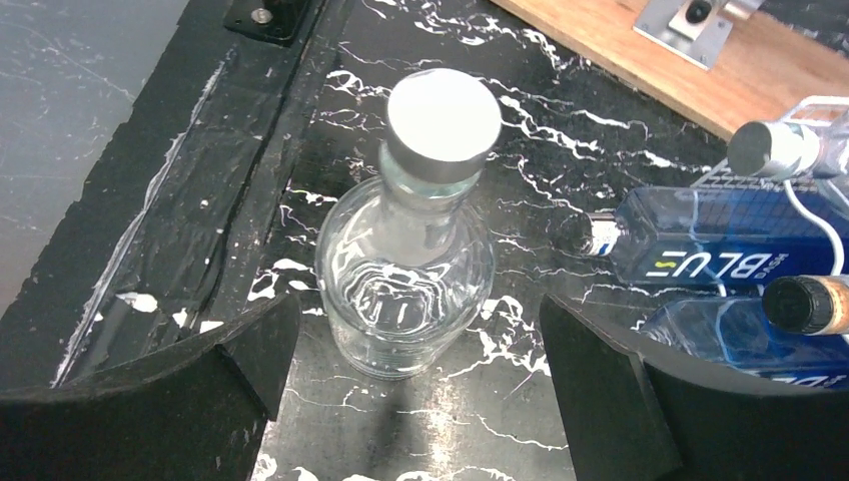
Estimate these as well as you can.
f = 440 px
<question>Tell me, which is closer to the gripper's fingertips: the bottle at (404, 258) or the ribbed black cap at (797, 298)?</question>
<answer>The bottle</answer>
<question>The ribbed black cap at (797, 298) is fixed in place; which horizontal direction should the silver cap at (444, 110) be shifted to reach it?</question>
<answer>Right</answer>
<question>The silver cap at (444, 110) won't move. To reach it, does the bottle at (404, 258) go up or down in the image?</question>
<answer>Up</answer>
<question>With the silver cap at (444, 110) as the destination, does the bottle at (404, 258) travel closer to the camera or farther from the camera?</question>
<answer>Closer</answer>
